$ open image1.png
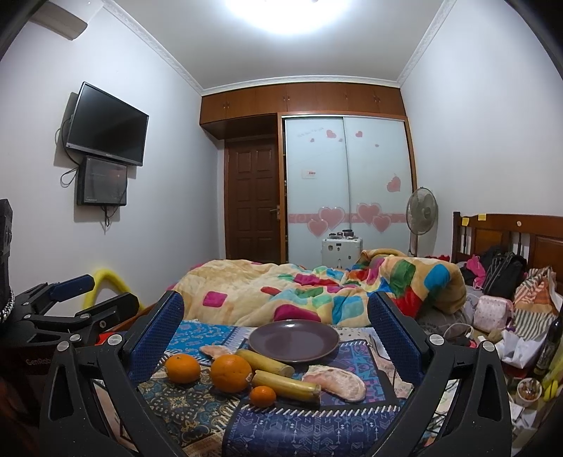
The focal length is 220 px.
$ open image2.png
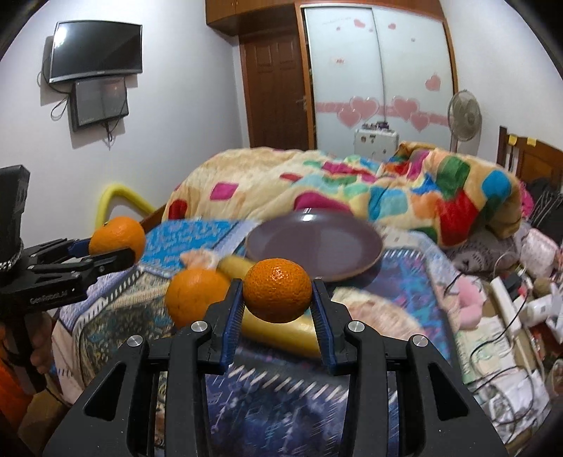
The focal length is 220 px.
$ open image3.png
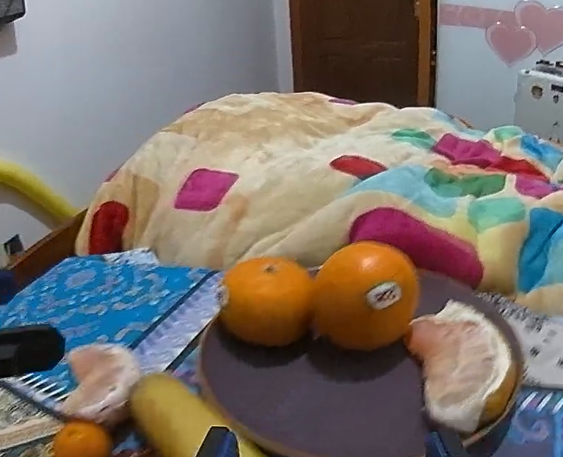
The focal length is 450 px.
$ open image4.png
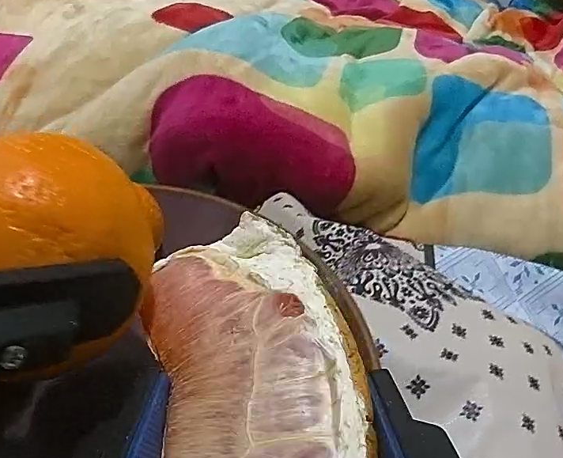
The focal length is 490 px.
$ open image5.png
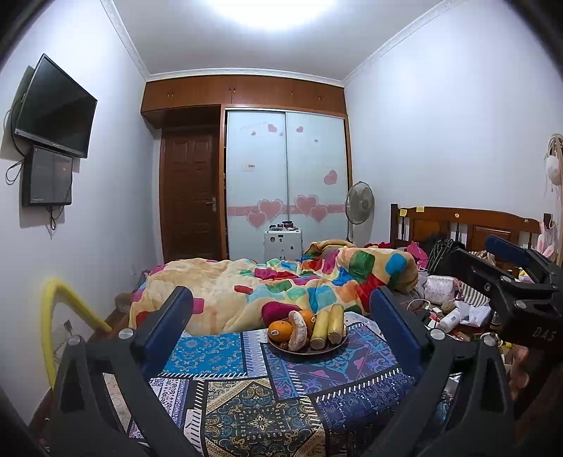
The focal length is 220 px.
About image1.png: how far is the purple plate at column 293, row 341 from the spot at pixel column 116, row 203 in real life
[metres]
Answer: 1.39
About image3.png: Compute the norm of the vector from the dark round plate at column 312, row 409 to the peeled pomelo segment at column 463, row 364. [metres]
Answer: 0.09
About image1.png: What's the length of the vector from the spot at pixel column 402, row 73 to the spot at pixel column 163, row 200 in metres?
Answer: 2.99
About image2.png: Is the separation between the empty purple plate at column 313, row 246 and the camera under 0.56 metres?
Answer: Yes.
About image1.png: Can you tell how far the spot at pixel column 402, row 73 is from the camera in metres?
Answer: 1.72
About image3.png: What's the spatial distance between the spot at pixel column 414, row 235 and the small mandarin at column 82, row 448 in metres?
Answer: 0.38
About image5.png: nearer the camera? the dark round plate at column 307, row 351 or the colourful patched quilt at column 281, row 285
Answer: dark round plate
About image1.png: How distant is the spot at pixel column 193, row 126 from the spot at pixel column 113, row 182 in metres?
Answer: 1.52
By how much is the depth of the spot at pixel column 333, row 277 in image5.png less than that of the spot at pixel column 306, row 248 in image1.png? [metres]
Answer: 1.26
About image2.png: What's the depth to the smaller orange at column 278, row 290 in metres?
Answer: 0.10
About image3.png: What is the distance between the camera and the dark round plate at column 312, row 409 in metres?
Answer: 0.23
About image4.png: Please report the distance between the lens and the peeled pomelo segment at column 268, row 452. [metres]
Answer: 0.09
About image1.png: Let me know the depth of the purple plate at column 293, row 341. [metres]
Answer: 0.45
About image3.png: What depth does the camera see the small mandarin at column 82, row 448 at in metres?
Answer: 0.20
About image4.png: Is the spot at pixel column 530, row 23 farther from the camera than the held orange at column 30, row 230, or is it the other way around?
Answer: spot at pixel column 530, row 23
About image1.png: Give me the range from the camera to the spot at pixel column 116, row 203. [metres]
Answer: 1.17
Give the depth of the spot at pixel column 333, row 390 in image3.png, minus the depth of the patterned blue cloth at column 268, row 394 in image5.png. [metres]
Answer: -0.05
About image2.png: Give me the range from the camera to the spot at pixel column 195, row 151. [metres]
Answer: 1.87
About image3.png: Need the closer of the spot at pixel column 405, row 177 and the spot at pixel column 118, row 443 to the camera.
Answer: spot at pixel column 118, row 443
